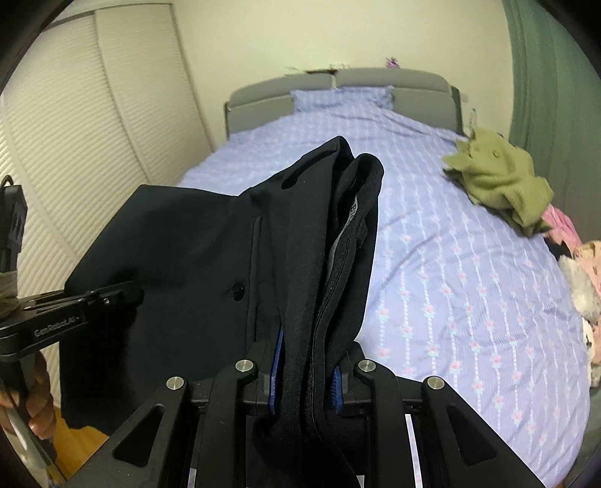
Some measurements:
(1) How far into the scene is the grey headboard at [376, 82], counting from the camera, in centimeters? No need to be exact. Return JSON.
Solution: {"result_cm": 121}
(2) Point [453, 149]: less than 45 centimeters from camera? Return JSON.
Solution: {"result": false}
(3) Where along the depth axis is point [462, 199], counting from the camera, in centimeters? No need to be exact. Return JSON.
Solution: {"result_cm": 61}
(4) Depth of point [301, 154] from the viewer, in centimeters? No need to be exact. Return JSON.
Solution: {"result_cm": 99}
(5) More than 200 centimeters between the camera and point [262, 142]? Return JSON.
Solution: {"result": false}
